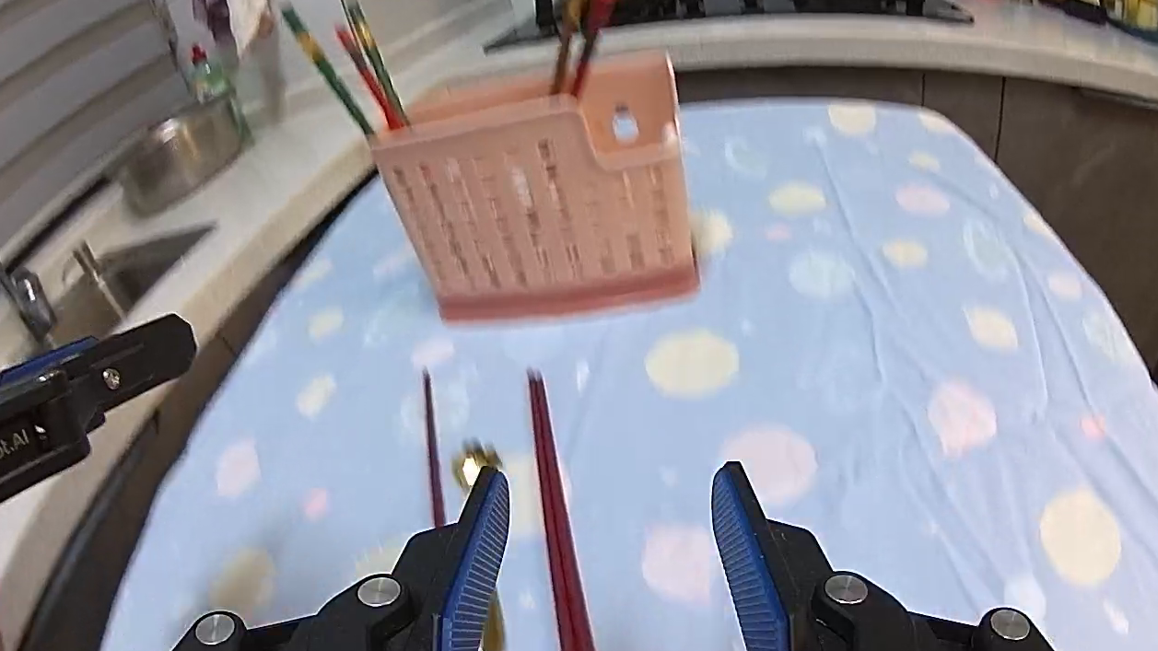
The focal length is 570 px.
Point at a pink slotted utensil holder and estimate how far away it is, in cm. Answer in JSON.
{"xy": [552, 203], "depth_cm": 32.6}
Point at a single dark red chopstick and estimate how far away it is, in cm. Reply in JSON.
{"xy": [432, 449], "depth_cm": 31.5}
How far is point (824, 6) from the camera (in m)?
0.698
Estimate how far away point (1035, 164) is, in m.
0.621
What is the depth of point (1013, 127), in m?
0.600
